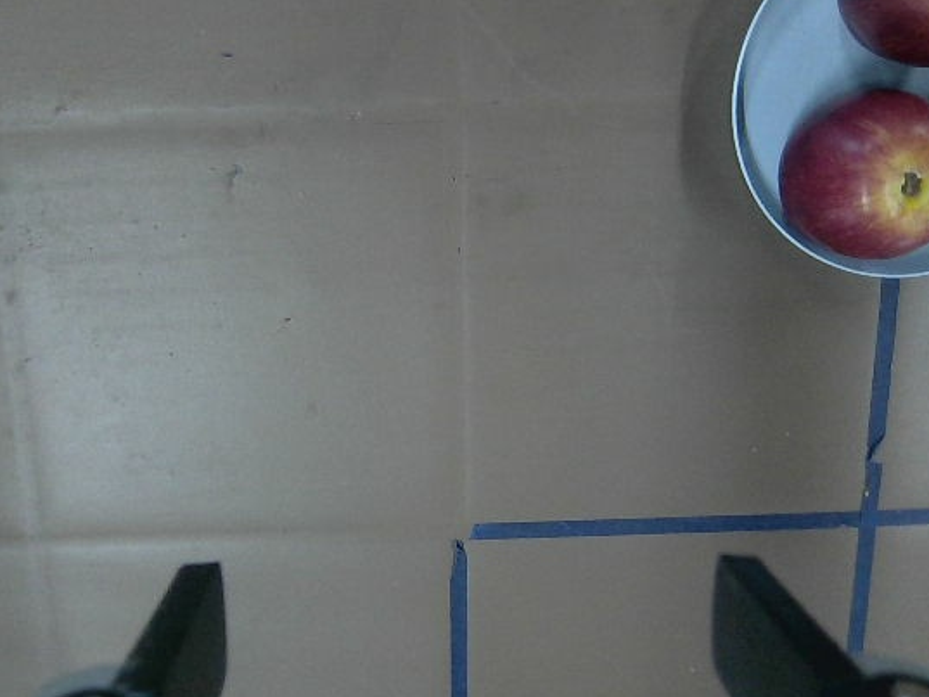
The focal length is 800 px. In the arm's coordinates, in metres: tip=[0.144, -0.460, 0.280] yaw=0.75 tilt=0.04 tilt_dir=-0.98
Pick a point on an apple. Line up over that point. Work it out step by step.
Apple: pixel (869, 166)
Going straight down, the gripper lands at: (432, 328)
Offset right in the image ≈ 0.194 m
Offset up in the image ≈ 0.083 m
Image right, in the arm's axes = (cos(yaw), sin(yaw)) = (cos(0.75), sin(0.75)) = (0.732, 0.682)
Image up, in the arm's axes = (-sin(yaw), cos(yaw)) = (-0.682, 0.732)
Move = offset right × image right + offset up × image up = 0.194 × (0.732, 0.682) + 0.083 × (-0.682, 0.732) = (0.085, 0.193) m
New position = tip + move = (0.144, -0.460) + (0.085, 0.193) = (0.229, -0.267) m
Length of the move = √(0.085² + 0.193²) = 0.211 m
Already lined up (within 0.02 m)? 0.211 ≥ 0.02, so no
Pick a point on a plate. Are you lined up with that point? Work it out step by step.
Plate: pixel (803, 63)
Going straight down, the gripper lands at: (432, 328)
Offset right in the image ≈ 0.189 m
Offset up in the image ≈ 0.137 m
Image right, in the arm's axes = (cos(yaw), sin(yaw)) = (cos(0.75), sin(0.75)) = (0.732, 0.682)
Image up, in the arm's axes = (-sin(yaw), cos(yaw)) = (-0.682, 0.732)
Move = offset right × image right + offset up × image up = 0.189 × (0.732, 0.682) + 0.137 × (-0.682, 0.732) = (0.045, 0.229) m
New position = tip + move = (0.144, -0.460) + (0.045, 0.229) = (0.189, -0.231) m
Length of the move = √(0.045² + 0.229²) = 0.233 m
Lined up (within 0.02 m)? 0.233 ≥ 0.02, so no
